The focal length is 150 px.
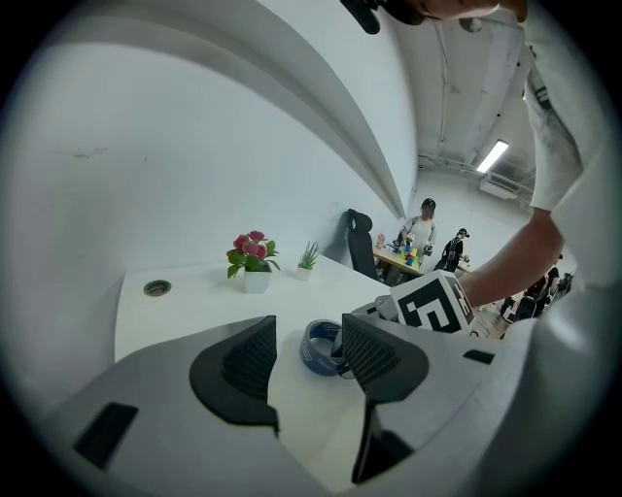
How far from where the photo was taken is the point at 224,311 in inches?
10.68

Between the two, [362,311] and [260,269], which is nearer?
[362,311]

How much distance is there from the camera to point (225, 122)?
0.990 ft

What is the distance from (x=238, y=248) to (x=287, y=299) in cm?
18.2

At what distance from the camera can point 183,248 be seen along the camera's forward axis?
346 millimetres

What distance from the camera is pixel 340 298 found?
1.450 ft

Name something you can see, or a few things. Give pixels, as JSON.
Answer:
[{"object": "roll", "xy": [316, 347]}]

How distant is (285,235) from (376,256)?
43.46 inches

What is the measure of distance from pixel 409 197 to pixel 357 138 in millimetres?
3153

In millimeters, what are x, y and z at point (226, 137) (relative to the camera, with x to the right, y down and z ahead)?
(-240, -313, 325)

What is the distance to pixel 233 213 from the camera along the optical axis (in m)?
0.437

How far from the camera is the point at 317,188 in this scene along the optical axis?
2.312 feet

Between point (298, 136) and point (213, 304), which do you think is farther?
point (298, 136)

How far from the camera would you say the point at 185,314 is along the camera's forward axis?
0.222 meters

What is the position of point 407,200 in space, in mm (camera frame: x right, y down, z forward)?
(2127, -1033, 2819)

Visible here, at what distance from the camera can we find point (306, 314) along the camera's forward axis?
0.336 m

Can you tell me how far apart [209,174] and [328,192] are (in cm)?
60.4

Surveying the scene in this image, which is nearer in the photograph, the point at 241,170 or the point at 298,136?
the point at 241,170
